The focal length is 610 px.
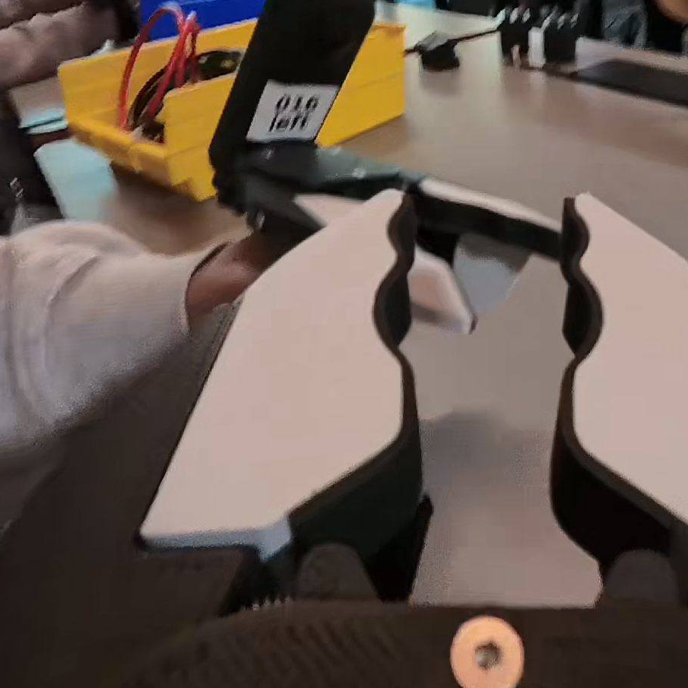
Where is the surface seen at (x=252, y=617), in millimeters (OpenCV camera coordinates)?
(-6, 22, 62)

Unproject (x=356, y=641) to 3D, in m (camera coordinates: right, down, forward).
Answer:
(0.003, 0.024, 0.058)

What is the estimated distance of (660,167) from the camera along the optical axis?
477 millimetres

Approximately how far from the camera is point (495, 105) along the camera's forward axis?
669mm

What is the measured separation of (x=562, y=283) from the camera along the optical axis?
381mm

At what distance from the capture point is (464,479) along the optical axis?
28.7 cm

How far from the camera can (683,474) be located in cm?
6.6

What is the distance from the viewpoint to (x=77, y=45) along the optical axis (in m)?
1.105

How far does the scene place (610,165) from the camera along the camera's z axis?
19.60 inches

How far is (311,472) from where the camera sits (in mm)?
76

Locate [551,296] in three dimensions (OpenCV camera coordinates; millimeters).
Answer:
(135, -32, 372)

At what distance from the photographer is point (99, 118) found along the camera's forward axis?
69.1cm
